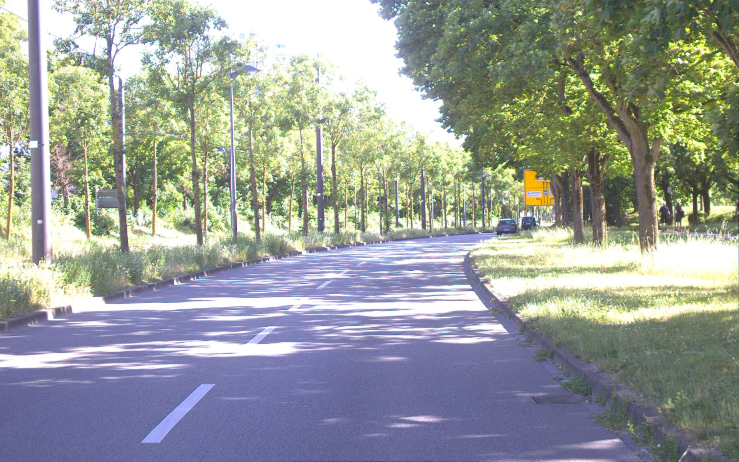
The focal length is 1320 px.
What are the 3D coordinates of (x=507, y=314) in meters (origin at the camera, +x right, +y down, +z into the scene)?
(2.12, 1.32, 19.87)

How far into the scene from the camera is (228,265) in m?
34.8

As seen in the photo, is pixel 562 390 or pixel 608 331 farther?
pixel 608 331

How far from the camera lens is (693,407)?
28.8 feet

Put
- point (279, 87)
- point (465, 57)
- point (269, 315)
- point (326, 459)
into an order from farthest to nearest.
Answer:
point (279, 87) → point (465, 57) → point (269, 315) → point (326, 459)

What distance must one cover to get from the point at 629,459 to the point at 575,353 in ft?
16.0

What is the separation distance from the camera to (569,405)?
10591 millimetres

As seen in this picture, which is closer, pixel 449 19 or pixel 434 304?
pixel 434 304

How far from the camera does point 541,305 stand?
1865 cm

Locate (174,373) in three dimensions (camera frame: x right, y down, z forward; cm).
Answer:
(-185, 140, 1265)

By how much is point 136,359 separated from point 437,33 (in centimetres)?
1810

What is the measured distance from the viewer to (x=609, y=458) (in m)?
8.29

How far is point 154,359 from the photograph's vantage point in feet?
45.1

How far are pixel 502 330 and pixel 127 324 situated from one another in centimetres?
512

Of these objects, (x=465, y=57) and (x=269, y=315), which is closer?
(x=269, y=315)

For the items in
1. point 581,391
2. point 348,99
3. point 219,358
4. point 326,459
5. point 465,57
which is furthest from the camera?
point 348,99

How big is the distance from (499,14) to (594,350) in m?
16.5

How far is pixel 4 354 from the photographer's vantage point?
14296mm

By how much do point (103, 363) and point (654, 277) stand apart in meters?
13.9

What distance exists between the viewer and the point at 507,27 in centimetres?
2851

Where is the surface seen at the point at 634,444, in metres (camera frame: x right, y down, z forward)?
(1.78, 1.45, 8.80)

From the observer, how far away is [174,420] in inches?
381

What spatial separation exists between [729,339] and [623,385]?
2700mm
